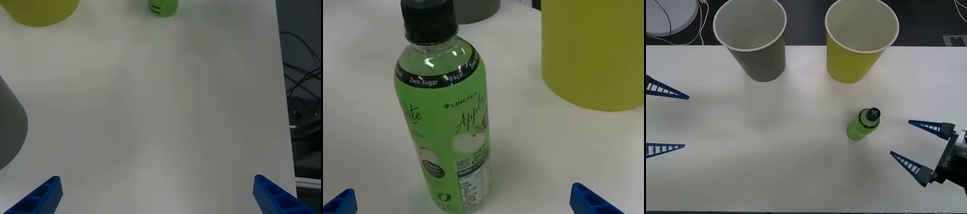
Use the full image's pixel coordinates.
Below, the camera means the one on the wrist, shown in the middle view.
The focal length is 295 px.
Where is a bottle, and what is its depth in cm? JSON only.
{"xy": [445, 115], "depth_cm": 18.7}
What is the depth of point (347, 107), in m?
0.415
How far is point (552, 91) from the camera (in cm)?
40.2
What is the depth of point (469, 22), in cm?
55.5
